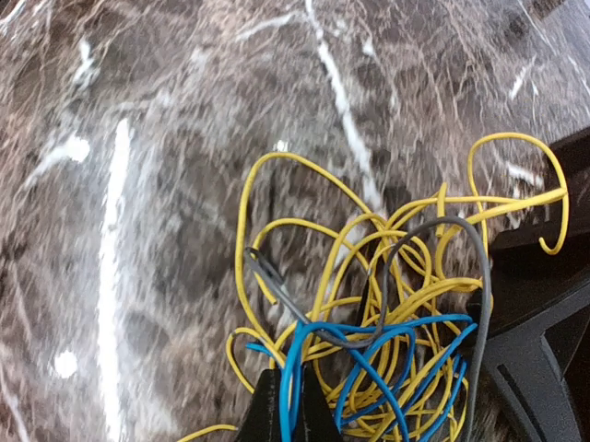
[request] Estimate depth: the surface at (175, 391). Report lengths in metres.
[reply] About 0.096 metres.
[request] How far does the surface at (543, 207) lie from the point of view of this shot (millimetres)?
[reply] 141 millimetres from the camera.
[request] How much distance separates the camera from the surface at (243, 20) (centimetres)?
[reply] Roughly 12.9 centimetres from the viewpoint.
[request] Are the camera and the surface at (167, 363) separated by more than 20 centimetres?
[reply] No.
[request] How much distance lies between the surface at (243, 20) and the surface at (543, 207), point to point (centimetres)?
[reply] 19.1 centimetres
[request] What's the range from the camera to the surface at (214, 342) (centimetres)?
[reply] Around 10.2 centimetres.
